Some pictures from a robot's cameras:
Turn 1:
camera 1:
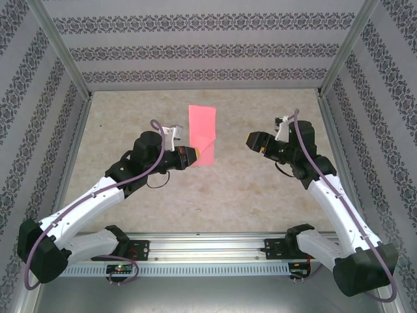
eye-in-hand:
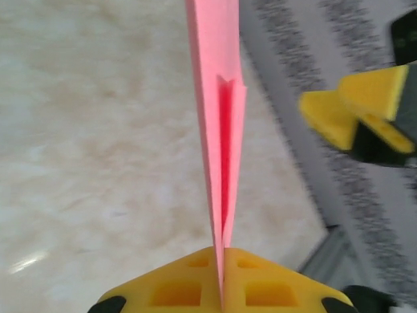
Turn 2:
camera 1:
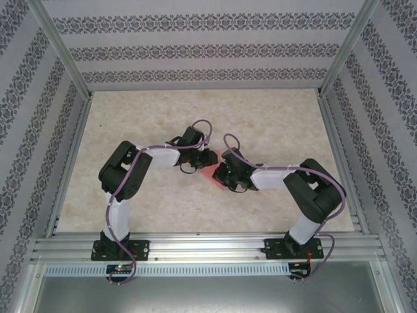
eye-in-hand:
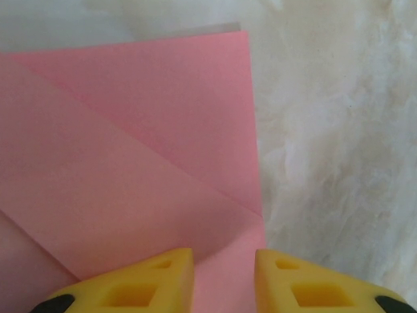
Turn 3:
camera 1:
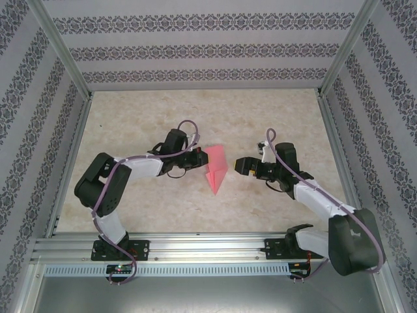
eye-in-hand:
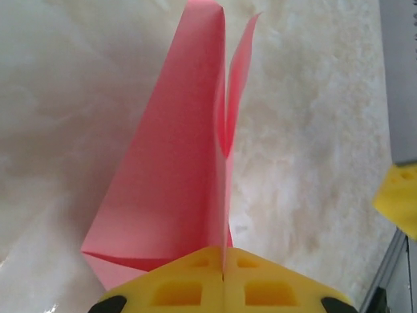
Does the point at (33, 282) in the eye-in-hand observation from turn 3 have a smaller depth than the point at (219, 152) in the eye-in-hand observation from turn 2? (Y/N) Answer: N
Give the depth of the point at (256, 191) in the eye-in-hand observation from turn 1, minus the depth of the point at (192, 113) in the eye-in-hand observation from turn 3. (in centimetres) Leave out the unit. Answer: 40.5
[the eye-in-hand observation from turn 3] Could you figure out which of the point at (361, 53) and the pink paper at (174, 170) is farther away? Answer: point at (361, 53)
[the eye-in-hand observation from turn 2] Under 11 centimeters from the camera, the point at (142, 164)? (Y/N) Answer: Y
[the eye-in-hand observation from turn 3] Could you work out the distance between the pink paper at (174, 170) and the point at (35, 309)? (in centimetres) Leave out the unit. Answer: 7.3
